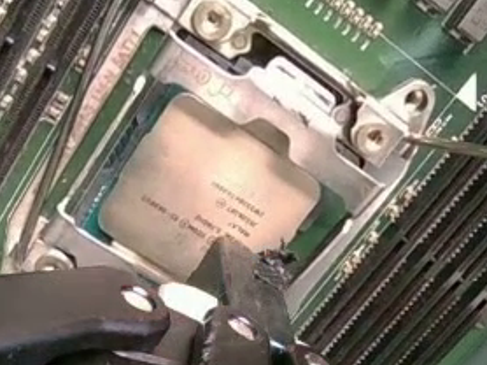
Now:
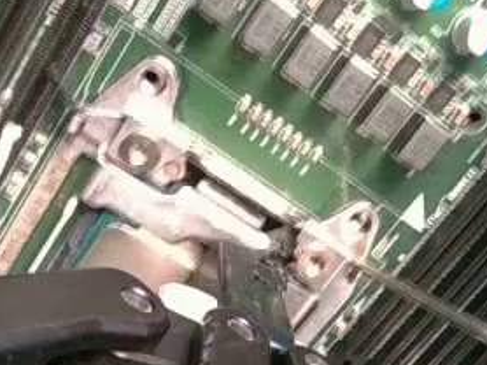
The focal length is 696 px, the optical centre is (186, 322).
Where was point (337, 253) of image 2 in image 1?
[395, 128]
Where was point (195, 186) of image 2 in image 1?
[260, 61]
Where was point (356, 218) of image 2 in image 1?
[412, 96]
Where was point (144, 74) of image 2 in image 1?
out of view
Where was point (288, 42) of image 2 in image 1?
out of view
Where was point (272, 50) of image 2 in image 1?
out of view
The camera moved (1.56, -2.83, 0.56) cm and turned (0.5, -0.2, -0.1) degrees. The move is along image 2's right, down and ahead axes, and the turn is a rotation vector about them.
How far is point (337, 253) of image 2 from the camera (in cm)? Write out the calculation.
Match in image 1: (395, 128)
Lens distortion: small
With the camera's turn undone = (395, 128) rotated by (-0.5, 0.2, 0.1) degrees = (397, 135)
Shift in y = 135 - 253 = -118 px
Pixels from centre = 135 - 322 = -187 px
Depth = (focal length * move down - pixels from centre * move ahead) / shift = (696 * (-2.83) - (-187) * 0.56) / (-118) = (-1969.68 - (-104.72)) / (-118) = -1864.96 / (-118) = 15.8 cm
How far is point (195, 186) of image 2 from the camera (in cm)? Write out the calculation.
Match in image 1: (260, 61)
Lens distortion: small
With the camera's turn undone = (260, 61) rotated by (-0.5, 0.2, 0.1) degrees = (263, 68)
Shift in y = 68 - 186 = -118 px
Pixels from centre = 68 - 322 = -254 px
Depth = (focal length * move down - pixels from centre * move ahead) / shift = (696 * (-2.83) - (-254) * 0.56) / (-118) = (-1969.68 - (-142.24)) / (-118) = -1827.44 / (-118) = 15.5 cm
